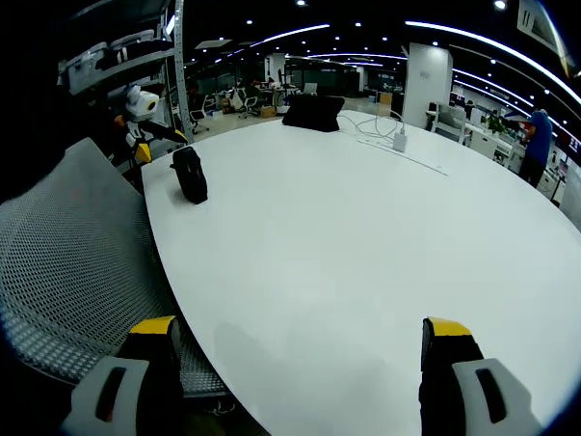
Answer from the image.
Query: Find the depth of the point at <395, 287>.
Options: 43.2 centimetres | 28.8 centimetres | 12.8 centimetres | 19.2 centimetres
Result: 19.2 centimetres
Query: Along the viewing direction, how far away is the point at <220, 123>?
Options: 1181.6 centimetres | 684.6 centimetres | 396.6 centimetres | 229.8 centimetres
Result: 396.6 centimetres
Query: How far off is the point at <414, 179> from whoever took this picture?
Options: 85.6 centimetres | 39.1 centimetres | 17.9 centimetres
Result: 39.1 centimetres
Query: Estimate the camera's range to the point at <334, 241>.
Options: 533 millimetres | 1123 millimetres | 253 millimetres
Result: 253 millimetres
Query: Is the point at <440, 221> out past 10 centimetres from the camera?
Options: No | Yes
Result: Yes
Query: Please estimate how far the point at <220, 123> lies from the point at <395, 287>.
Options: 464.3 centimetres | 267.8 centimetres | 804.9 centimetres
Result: 464.3 centimetres
